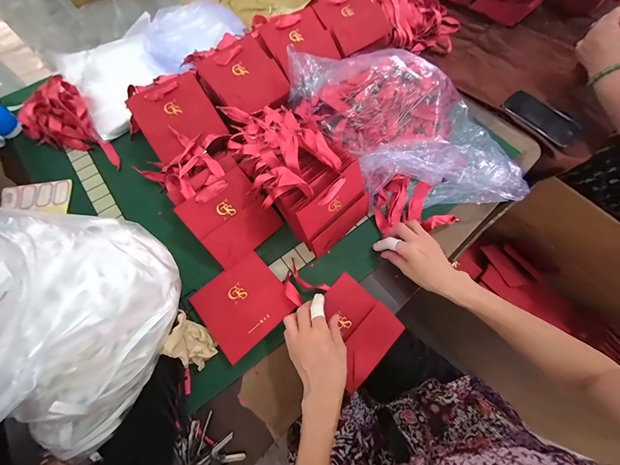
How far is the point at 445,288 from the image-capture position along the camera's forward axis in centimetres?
41.1

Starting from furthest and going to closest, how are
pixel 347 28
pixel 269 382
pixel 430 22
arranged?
pixel 430 22
pixel 347 28
pixel 269 382

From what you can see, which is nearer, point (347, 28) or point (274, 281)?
point (274, 281)

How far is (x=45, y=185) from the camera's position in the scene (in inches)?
21.17

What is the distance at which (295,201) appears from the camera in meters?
0.403

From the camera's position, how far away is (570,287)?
2.480 feet

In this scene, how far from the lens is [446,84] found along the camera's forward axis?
1.744 ft

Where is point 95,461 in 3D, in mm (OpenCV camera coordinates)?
(-293, 314, 361)

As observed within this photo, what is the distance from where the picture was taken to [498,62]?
0.650 m

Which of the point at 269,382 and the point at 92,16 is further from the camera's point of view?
the point at 92,16

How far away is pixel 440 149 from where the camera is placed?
443 millimetres

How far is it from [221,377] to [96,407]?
6.31 inches

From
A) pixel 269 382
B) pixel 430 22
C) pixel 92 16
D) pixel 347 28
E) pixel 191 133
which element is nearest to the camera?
pixel 269 382

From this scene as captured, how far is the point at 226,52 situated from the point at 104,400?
2.005 ft

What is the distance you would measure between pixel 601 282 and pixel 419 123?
25.93 inches

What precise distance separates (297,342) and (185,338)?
0.194 meters

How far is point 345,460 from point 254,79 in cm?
73.5

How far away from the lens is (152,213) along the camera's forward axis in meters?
0.525

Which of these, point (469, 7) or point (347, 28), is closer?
point (347, 28)

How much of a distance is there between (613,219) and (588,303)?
28.6 centimetres

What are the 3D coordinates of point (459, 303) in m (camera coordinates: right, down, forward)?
(0.228, 0.108, 0.402)

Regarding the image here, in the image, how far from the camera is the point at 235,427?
0.411 metres

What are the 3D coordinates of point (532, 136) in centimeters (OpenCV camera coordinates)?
(48.2, -20.7, 57.2)
